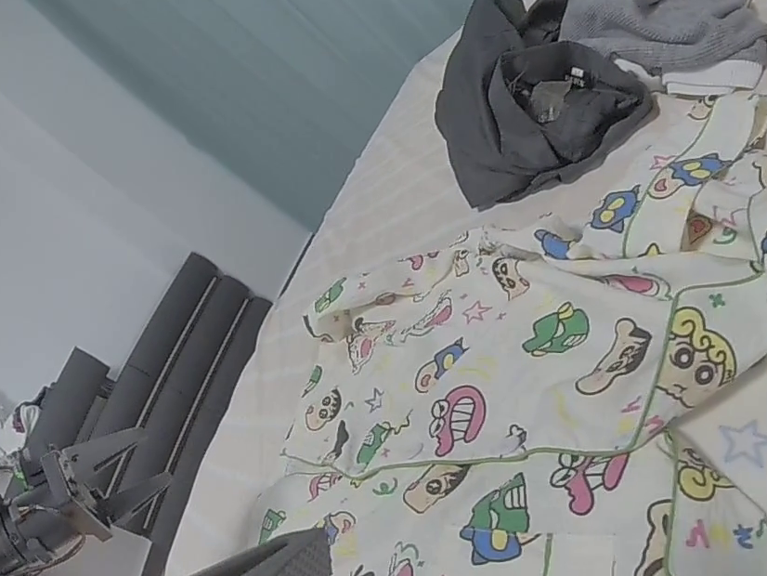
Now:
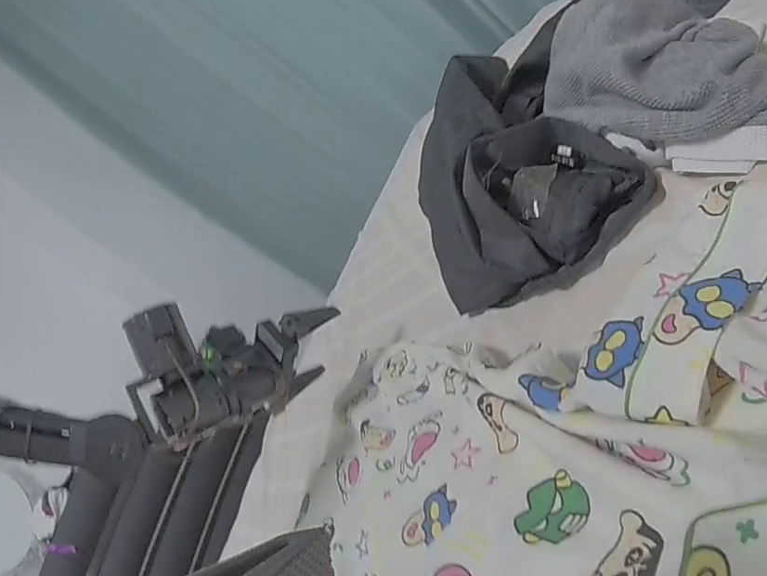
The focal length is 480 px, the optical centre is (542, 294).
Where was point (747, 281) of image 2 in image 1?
[721, 159]
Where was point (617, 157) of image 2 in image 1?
[621, 79]
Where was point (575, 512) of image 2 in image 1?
[576, 333]
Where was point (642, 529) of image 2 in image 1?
[634, 331]
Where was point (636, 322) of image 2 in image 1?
[633, 190]
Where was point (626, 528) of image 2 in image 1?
[620, 333]
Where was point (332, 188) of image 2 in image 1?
[324, 124]
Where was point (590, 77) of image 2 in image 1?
[604, 14]
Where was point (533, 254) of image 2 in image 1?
[546, 150]
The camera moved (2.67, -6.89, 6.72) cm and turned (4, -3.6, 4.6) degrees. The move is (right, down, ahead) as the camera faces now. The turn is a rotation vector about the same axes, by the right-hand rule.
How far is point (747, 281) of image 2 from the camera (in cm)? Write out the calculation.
In image 1: (721, 159)
Lens distortion: too large to triangulate
Estimated depth ≈ 22.0 cm
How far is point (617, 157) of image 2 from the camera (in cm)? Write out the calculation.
In image 1: (621, 79)
Lens distortion: too large to triangulate
Estimated depth ≈ 34.1 cm
